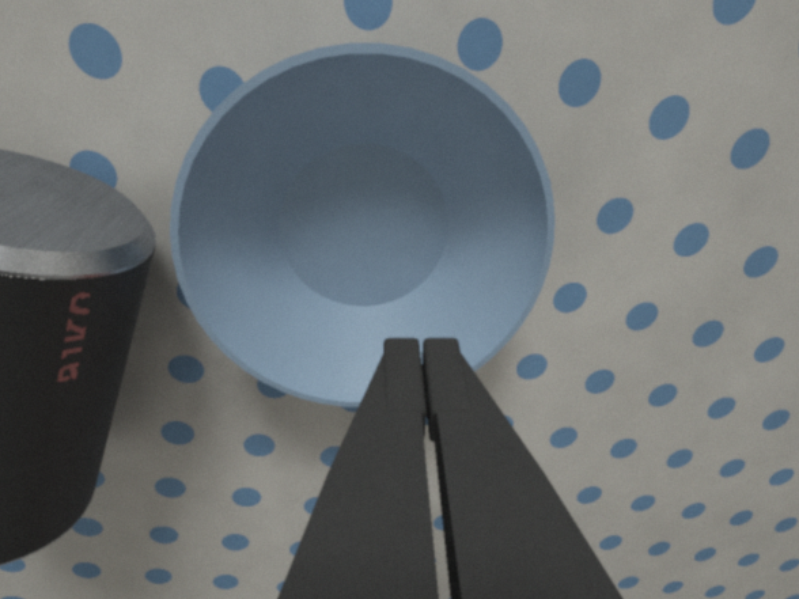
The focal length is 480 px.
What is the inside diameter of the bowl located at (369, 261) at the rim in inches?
4 inches

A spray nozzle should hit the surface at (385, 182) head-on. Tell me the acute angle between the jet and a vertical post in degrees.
0°

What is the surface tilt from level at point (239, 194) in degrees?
41°

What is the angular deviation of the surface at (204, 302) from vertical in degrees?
32°

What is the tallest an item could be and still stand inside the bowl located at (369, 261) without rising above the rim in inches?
1 inch

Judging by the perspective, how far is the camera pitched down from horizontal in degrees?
61°

